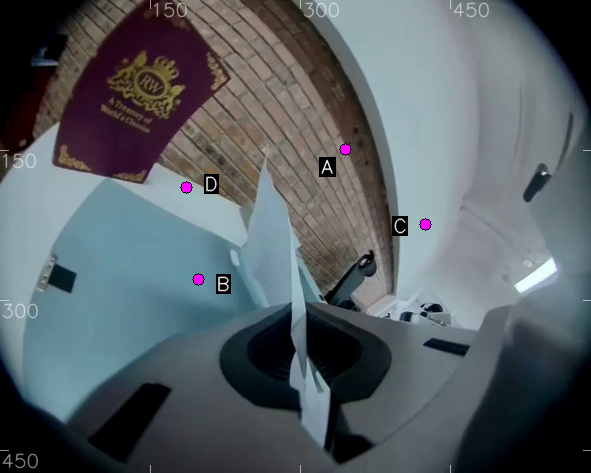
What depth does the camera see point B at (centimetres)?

16.4

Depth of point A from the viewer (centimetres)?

59.7

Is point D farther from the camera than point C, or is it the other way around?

point C

